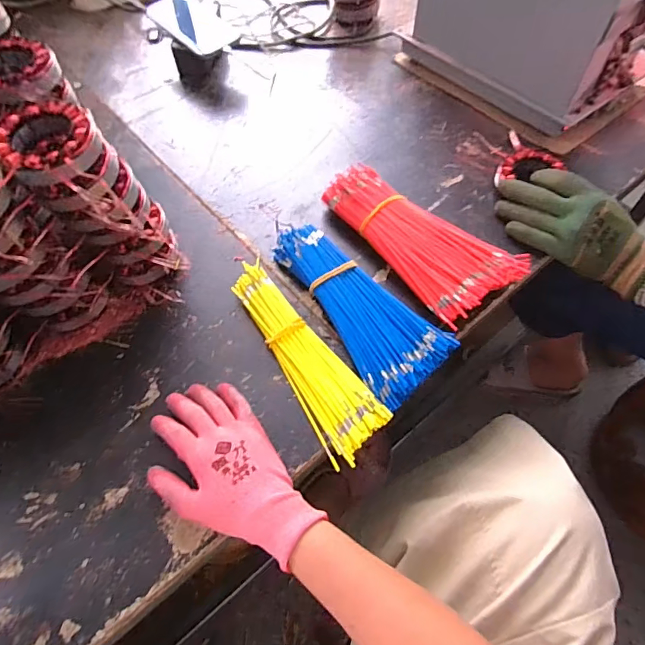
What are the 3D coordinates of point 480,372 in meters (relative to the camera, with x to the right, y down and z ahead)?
(0.361, 0.113, 1.037)

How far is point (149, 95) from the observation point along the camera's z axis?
75.7 cm

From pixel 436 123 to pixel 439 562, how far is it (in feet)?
1.97

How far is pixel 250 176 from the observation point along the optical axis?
640 millimetres

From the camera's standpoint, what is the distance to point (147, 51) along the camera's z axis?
32.42 inches

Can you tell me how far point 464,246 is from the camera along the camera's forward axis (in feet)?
1.67

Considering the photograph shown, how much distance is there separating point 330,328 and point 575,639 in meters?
0.35

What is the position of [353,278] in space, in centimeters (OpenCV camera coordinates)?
(3.6, -5.0, 51.6)

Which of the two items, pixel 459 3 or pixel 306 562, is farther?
pixel 459 3

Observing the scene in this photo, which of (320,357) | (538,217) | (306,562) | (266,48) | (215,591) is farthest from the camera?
(266,48)

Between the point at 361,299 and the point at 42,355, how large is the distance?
36.2cm

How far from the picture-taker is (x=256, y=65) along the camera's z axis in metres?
0.78

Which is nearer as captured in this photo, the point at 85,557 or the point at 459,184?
the point at 85,557

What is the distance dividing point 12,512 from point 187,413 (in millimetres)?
182

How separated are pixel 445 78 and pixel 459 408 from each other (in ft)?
2.29

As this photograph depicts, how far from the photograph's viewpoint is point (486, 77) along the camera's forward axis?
0.70 meters

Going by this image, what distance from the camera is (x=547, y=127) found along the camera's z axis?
25.98 inches

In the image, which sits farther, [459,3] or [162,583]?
[459,3]

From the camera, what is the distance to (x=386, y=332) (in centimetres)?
48.7

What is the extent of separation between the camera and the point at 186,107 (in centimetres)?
74.1

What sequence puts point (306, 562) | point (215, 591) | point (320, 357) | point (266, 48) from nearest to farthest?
point (306, 562)
point (320, 357)
point (215, 591)
point (266, 48)

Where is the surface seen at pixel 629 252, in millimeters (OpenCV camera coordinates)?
(366, -83, 541)

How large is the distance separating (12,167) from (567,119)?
2.195 ft
